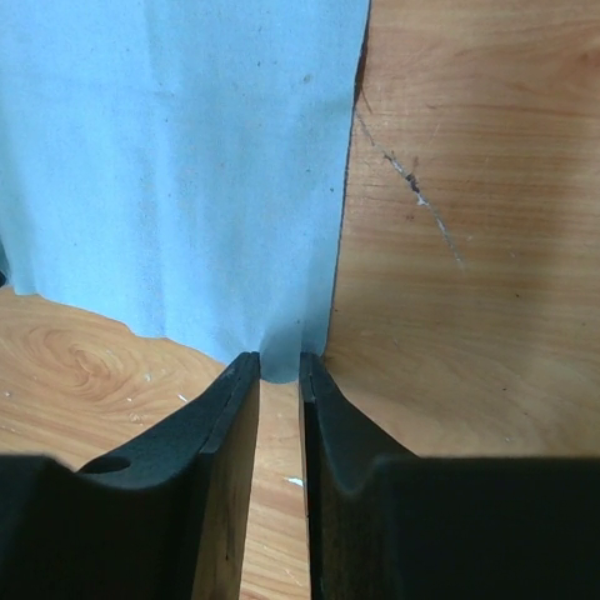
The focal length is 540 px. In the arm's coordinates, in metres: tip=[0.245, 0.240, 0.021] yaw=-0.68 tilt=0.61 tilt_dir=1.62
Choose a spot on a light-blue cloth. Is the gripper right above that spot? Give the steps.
Light-blue cloth: at (138, 121)
Where the gripper would land: (285, 360)
Gap right in the image ≈ -0.040 m
Gap up in the image ≈ 0.063 m
Image right, in the arm's axes = (cos(yaw), sin(yaw)) = (cos(-0.68), sin(-0.68)) = (0.778, -0.629)
Image up, in the arm's axes = (-sin(yaw), cos(yaw)) = (0.629, 0.778)
Move = gap right × image right + gap up × image up = -0.040 × (0.778, -0.629) + 0.063 × (0.629, 0.778) = (0.009, 0.074) m
Target = tip + move = (0.245, 0.240) + (0.009, 0.074) = (0.254, 0.314) m
Length of the move = √(0.009² + 0.074²) = 0.075 m
Lined up (within 0.02 m)? 0.075 ≥ 0.02, so no
